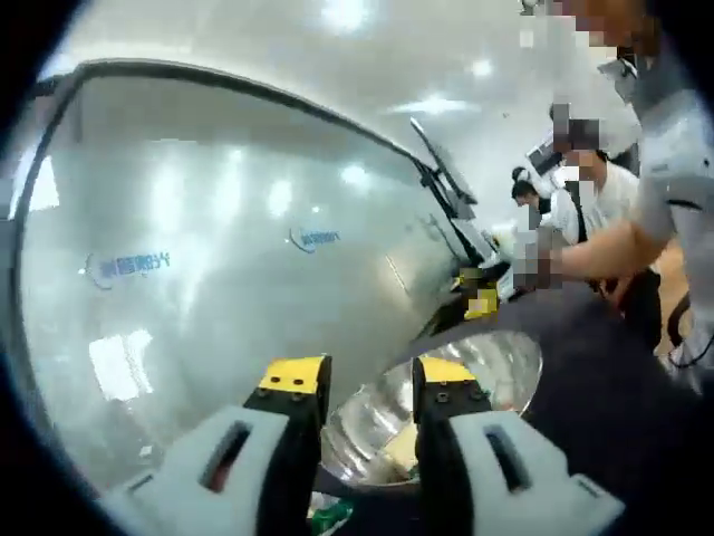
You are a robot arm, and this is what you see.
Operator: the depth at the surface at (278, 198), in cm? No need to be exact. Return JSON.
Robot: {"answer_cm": 82}
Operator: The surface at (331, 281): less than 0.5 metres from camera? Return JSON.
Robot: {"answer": false}
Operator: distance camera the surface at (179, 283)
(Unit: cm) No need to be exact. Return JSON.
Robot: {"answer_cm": 43}
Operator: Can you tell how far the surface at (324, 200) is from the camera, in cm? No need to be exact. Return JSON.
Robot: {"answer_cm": 102}
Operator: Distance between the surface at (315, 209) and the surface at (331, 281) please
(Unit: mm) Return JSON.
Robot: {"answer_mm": 324}
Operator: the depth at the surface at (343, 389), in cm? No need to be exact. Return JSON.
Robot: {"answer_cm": 63}
